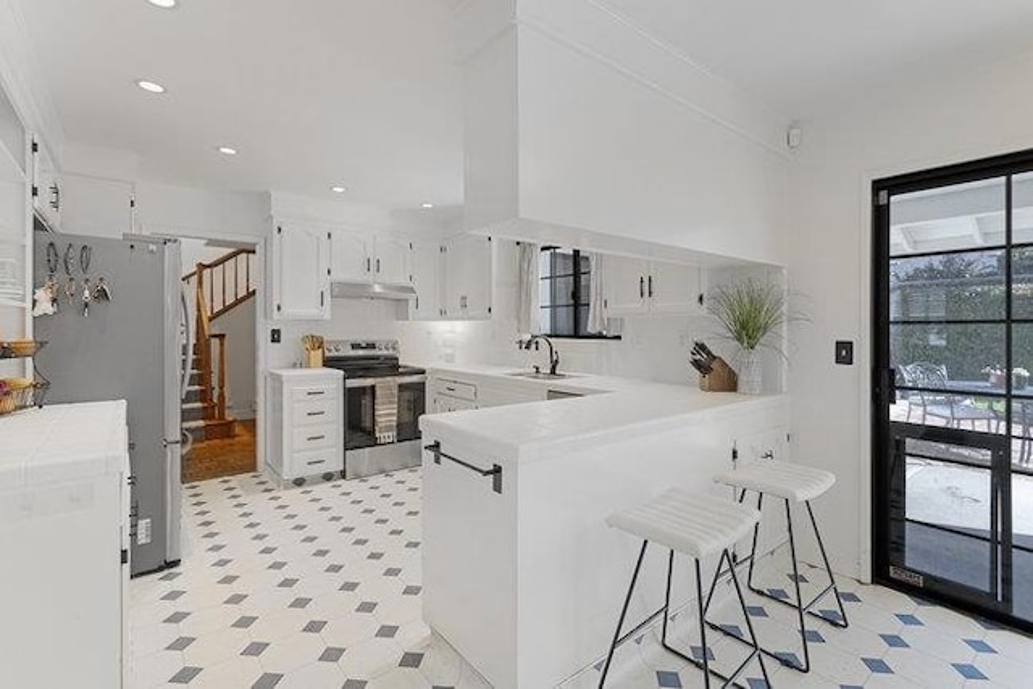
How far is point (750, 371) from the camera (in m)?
2.871
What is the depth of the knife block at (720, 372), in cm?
294.7
